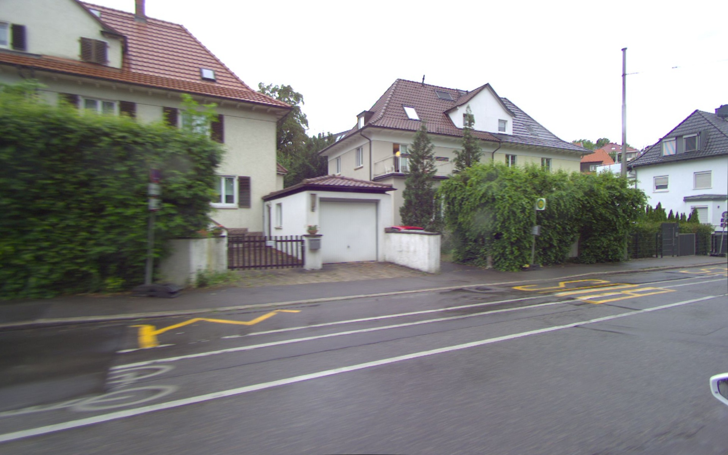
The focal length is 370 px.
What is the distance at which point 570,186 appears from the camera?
14.7 metres

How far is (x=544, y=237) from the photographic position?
47.6 ft

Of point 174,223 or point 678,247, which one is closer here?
point 174,223

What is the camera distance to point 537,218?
14.2 m

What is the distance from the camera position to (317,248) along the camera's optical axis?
40.3 ft

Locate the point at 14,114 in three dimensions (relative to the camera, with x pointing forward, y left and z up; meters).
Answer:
(6.58, 6.21, 1.96)

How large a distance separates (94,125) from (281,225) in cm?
904

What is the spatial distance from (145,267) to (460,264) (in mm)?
9881

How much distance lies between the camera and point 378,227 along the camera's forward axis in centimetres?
1477

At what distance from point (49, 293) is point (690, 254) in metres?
27.4

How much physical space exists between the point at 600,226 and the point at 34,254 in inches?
755

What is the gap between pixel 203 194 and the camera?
8.43 metres

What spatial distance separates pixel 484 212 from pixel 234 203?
1196 centimetres

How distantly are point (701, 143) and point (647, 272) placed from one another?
26.5 metres

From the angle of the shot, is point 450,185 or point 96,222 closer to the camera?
point 96,222

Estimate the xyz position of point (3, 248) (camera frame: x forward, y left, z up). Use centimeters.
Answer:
(680, 661, -32)

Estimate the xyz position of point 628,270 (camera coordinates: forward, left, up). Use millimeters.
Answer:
(14065, -9852, -1444)

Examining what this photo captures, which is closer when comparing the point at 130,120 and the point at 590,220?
the point at 130,120

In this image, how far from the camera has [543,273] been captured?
12179mm

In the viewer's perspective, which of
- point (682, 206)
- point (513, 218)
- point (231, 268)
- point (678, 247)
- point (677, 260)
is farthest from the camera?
point (682, 206)

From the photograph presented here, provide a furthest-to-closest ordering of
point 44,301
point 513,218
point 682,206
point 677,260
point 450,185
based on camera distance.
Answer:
point 682,206 → point 677,260 → point 450,185 → point 513,218 → point 44,301

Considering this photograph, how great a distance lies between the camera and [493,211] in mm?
13016

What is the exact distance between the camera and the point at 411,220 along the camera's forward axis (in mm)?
18517
